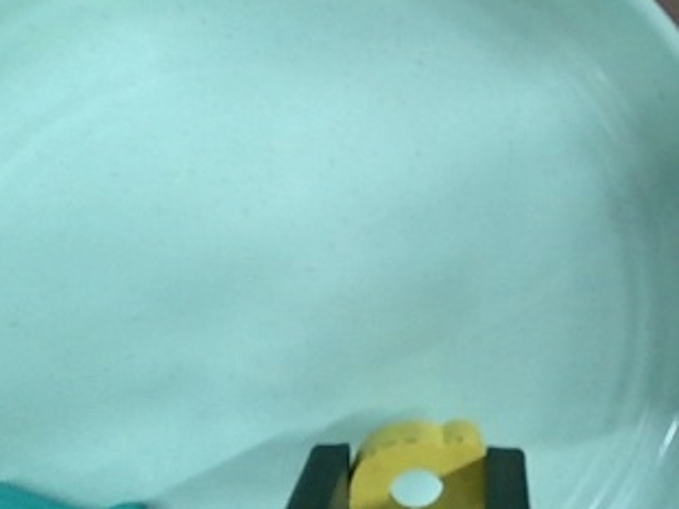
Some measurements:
what's the real distance the point at (158, 40) to the green plate located at (212, 149) 2.1 cm.
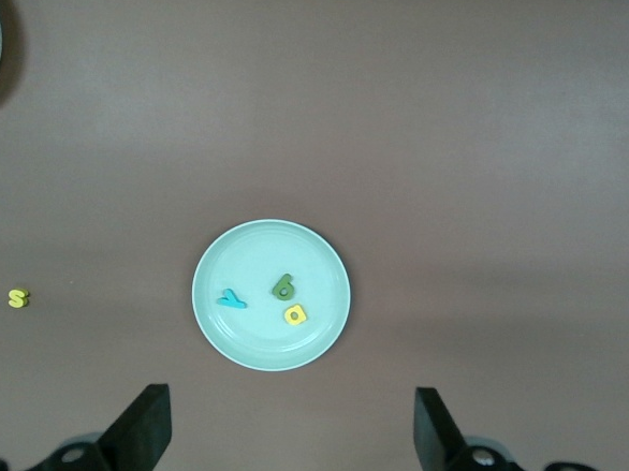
what's the real distance the green plate located at (208, 308) to the point at (32, 103) 33.2 cm.
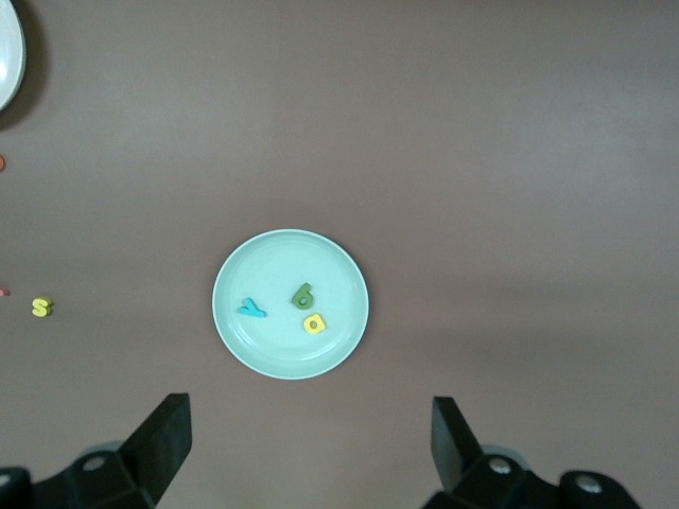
what's the real distance the green plate located at (340, 266) to the point at (585, 316) 33.6 cm.
